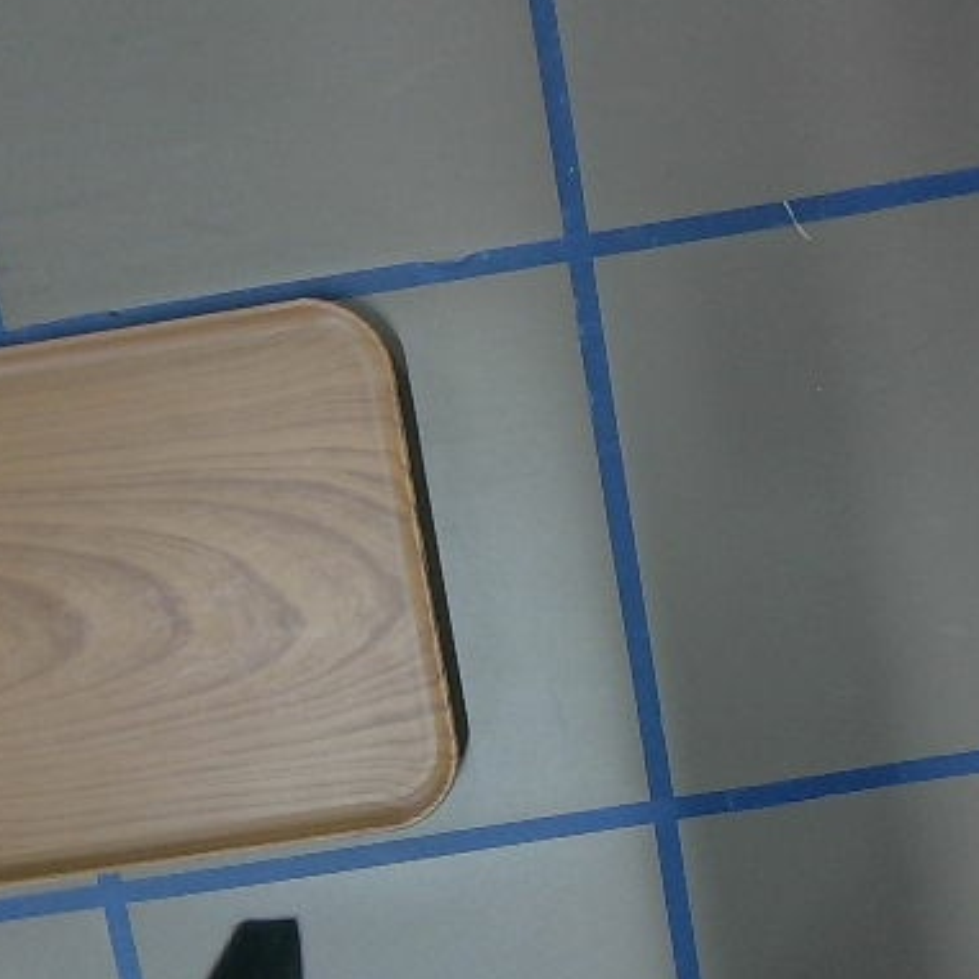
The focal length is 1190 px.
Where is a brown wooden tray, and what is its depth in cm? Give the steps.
Pixel: (86, 602)
Edge pixels: (33, 344), (109, 865)
Size in the image = √((109 − 33)² + (865 − 344)²) = 527 px
Real size ≈ 22.4 cm
Distance from the camera = focal length × real size ÷ size in the image = 1190 × 22.4 ÷ 527 = 50.6 cm
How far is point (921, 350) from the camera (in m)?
0.49
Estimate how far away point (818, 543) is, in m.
0.50
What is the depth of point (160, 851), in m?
0.51
